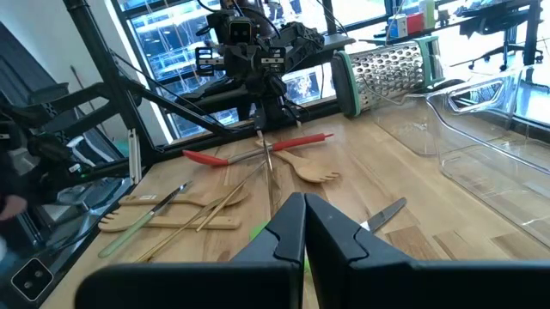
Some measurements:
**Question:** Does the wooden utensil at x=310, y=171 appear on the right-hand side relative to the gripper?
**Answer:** Yes.

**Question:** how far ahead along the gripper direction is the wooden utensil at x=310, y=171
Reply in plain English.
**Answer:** Something like 36 cm.

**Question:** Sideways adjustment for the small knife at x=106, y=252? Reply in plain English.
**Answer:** Best guess: 26 cm left.

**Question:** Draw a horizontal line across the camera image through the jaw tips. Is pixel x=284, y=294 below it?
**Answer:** Yes.

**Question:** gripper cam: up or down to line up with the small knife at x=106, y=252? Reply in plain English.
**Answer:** Direction: down.

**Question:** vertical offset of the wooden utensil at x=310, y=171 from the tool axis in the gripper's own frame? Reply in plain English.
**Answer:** Shift 15 cm down.

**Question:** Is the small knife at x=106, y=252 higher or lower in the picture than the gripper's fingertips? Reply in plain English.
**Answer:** The small knife at x=106, y=252 is lower in the picture.

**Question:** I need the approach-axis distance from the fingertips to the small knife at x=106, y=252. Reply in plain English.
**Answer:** I'd say 23 cm.

